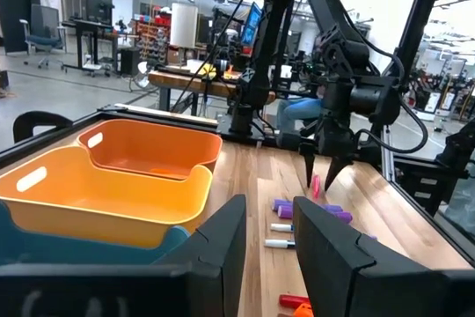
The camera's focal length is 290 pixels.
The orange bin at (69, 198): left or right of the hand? Left
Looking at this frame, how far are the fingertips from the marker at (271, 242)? 30.6 cm
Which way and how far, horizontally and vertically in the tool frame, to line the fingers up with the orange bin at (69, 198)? Left: 26.4 cm; down: 13.1 cm
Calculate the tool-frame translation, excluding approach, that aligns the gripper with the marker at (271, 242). Right: 1.9 cm; down: 18.9 cm
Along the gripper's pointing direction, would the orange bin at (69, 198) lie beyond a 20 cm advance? Yes
